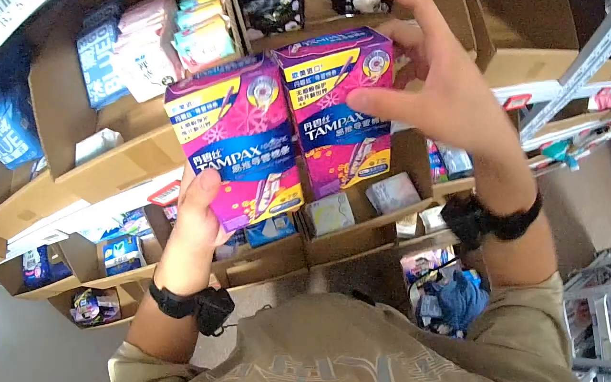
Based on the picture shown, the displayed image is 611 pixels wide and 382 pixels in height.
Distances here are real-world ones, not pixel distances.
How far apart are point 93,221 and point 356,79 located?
2.452 ft

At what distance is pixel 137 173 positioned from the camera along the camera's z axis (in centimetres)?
37.2

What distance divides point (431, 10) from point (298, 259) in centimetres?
84.7

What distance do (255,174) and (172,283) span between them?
0.167 m

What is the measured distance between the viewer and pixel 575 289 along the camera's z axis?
4.457ft

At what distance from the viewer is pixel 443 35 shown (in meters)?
0.169

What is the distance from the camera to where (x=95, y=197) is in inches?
14.67

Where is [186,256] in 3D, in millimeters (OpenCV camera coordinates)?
(-121, 65, 275)

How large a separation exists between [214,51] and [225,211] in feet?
1.089

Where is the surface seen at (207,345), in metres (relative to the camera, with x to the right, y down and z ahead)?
(-0.563, 0.854, 1.420)

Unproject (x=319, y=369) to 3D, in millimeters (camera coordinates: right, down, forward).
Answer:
(12, 182, 260)

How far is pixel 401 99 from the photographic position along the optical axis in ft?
0.614

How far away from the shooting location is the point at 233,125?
199mm

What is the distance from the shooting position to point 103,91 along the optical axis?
418mm

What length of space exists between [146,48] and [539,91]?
2.447 feet

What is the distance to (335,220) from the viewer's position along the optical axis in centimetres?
65.7

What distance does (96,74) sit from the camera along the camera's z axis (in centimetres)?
40.0
